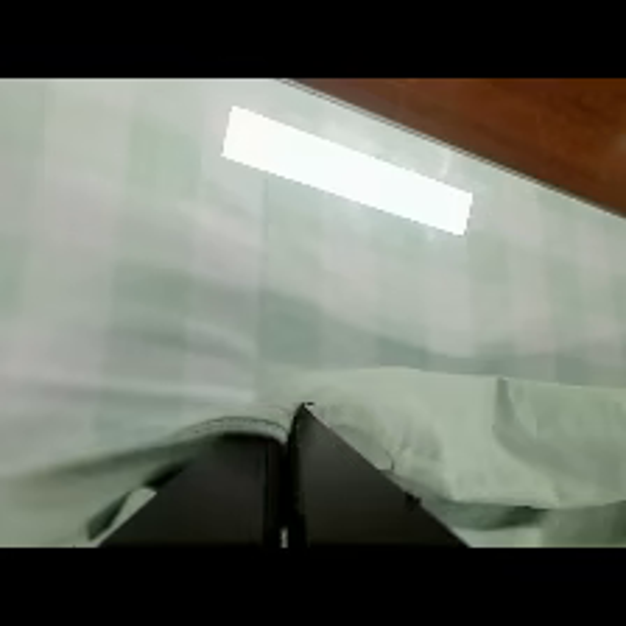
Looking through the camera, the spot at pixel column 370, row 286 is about 39.3 cm away.
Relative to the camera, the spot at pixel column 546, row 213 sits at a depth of 50.0 cm.
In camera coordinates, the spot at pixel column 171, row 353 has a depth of 31.7 cm.
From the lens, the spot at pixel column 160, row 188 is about 33.7 cm away.
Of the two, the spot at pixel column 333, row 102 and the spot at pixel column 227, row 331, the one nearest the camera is the spot at pixel column 227, row 331.
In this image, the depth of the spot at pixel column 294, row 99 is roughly 39.9 cm.
